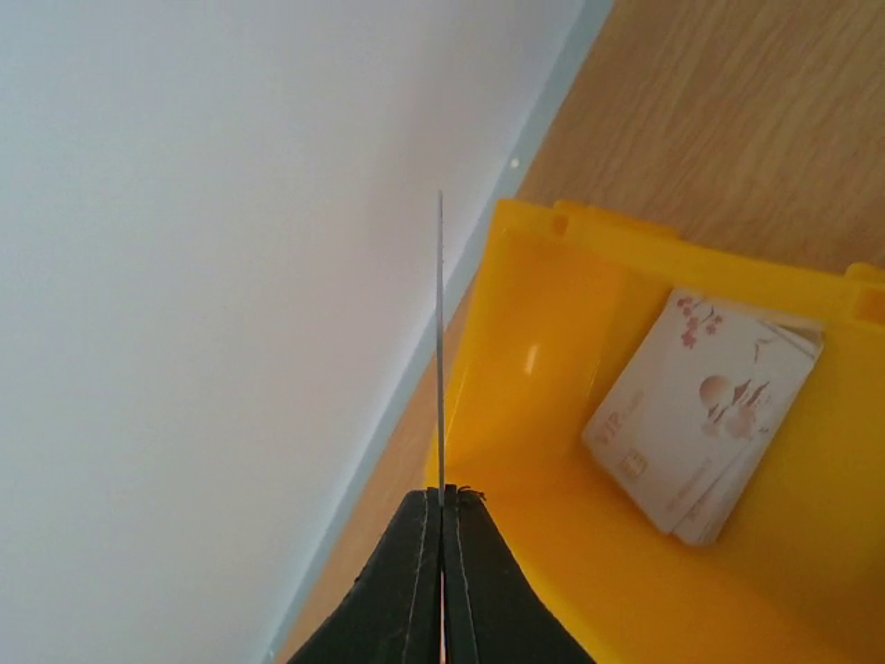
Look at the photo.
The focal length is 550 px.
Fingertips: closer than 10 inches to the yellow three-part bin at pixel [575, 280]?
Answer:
Yes
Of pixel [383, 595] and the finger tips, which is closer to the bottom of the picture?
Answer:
Pixel [383, 595]
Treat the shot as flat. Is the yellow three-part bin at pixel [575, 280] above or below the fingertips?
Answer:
Above
